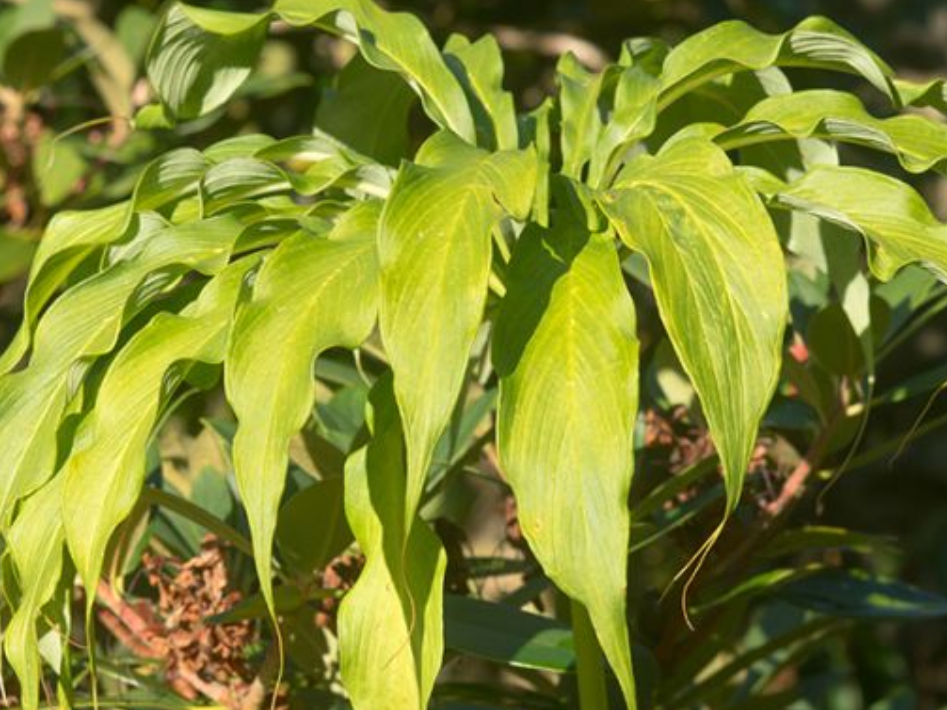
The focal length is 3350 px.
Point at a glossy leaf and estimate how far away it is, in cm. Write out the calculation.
Location: (285, 356)
Edge pixels: (270, 609), (358, 208)
Size in pixels = √((358 - 270)² + (609 - 208)²) = 411 px
Physical size ≈ 15.0 cm
Depth = focal length · physical size / size in pixels = 3350 · 15.0 / 411 = 122.3 cm
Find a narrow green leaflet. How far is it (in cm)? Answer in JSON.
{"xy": [575, 424], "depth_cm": 120.4}
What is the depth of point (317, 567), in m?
1.479
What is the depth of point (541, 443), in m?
1.206
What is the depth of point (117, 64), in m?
2.063
